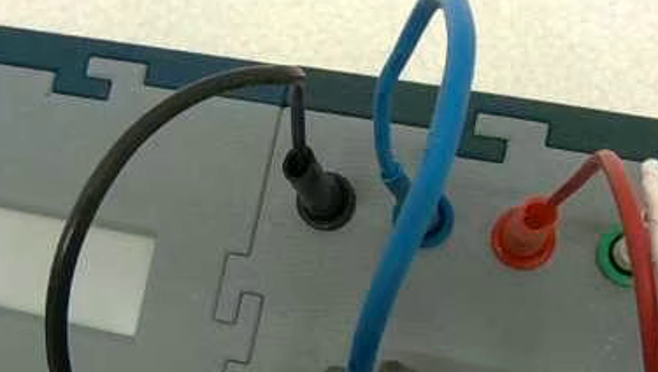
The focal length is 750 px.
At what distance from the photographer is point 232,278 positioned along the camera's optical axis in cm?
17.6

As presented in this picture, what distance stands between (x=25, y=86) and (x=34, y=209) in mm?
33

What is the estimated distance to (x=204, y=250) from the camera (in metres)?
0.18

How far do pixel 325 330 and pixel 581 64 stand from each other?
14.6 cm

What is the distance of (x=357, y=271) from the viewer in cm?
17.1

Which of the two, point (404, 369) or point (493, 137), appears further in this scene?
point (493, 137)

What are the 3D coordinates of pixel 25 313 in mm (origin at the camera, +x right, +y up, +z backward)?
(-76, -32, -184)

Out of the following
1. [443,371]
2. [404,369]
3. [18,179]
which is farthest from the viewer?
[18,179]

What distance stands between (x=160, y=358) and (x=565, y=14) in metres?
0.18

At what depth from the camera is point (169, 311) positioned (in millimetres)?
177

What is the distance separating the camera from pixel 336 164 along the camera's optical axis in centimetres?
17.7

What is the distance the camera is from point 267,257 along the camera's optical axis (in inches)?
6.91

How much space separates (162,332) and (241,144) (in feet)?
0.16

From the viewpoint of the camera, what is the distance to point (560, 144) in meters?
0.17

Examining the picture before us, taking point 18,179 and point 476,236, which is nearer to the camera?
point 476,236

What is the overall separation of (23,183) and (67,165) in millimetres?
13

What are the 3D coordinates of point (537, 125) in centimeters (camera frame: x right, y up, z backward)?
(4.7, 1.3, -17.1)

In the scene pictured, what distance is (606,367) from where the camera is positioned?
0.512ft

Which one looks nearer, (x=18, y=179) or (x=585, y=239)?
(x=585, y=239)

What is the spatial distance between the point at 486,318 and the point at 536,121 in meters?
0.05

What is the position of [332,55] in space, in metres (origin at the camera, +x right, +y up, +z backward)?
(0.001, 0.047, -0.277)

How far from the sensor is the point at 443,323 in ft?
0.54

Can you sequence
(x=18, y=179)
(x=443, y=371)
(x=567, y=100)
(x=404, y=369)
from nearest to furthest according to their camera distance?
1. (x=404, y=369)
2. (x=443, y=371)
3. (x=18, y=179)
4. (x=567, y=100)
